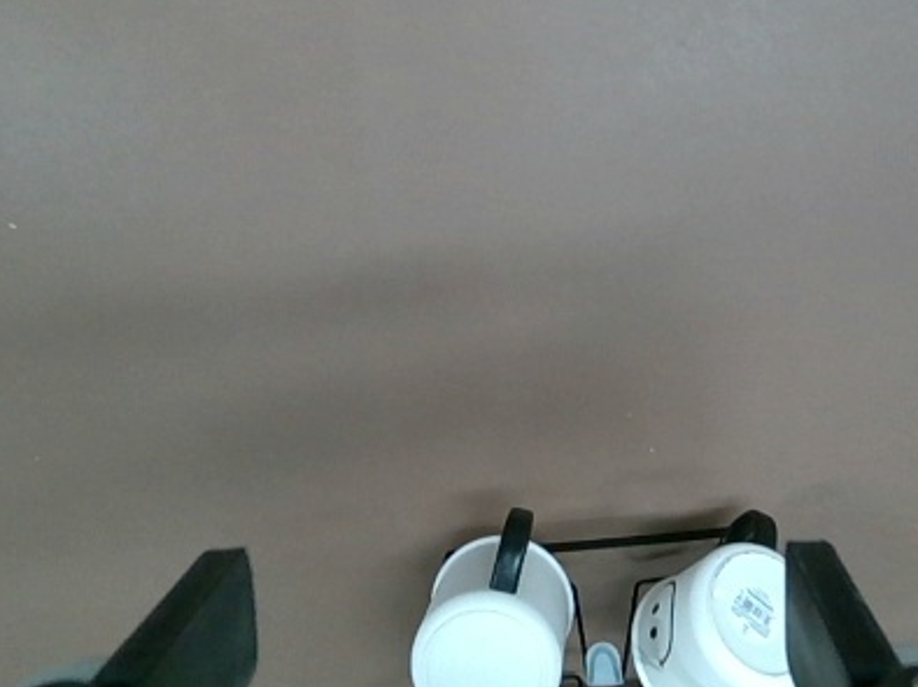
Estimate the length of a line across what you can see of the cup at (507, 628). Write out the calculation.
True size ≈ 8.0 cm
Edge pixels: (432, 602), (562, 647)
Size in pixels = √((562 − 432)² + (647 − 602)²) = 138 px
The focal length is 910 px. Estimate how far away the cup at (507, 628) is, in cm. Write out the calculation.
Depth = focal length × true size ÷ size in pixels = 910 × 8.0 ÷ 138 = 52.8 cm
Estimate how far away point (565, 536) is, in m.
0.659
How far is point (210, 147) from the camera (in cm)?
62.5
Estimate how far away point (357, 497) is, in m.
0.657
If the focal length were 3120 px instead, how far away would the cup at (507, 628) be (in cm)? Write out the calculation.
Depth = focal length × true size ÷ size in pixels = 3120 × 8.0 ÷ 138 = 180.9 cm
